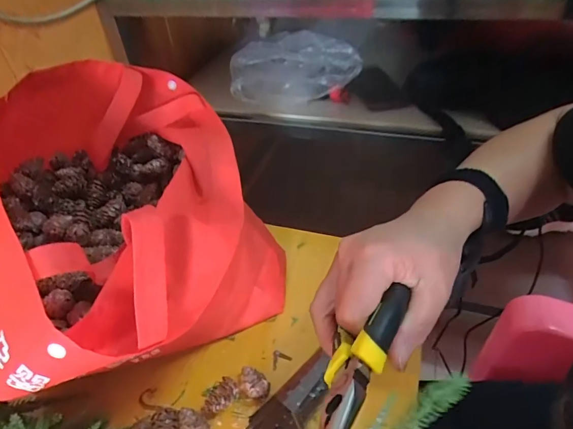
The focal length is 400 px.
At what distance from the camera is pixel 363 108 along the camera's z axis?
0.70m

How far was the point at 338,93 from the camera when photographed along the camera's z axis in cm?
71.9

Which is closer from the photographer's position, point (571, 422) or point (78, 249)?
point (571, 422)

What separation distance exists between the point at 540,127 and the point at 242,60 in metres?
0.51

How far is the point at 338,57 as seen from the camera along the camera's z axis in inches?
27.93

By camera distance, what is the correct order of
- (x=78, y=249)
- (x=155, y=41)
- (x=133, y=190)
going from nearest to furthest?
1. (x=78, y=249)
2. (x=133, y=190)
3. (x=155, y=41)

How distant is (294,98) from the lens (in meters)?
0.72

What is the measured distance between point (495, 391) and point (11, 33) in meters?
0.78

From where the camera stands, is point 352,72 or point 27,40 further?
point 352,72

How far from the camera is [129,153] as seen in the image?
0.53m

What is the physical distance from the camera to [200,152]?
0.43 meters

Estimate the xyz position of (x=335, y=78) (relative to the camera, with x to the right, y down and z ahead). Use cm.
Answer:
(8.6, -24.3, 70.3)

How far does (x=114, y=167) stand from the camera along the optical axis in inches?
19.42

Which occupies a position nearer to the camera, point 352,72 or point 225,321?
point 225,321

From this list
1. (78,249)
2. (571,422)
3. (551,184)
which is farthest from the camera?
(551,184)

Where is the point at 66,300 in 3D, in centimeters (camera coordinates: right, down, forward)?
(-18.6, 7.3, 33.5)

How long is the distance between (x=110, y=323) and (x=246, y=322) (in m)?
0.16

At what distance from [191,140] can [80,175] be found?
0.16m

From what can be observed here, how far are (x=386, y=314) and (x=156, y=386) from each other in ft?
0.93

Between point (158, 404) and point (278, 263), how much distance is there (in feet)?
0.61

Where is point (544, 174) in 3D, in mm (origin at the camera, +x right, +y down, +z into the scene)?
(214, -34, 328)

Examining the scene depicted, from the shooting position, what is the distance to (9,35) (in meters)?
0.55

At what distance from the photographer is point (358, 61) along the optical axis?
28.34 inches
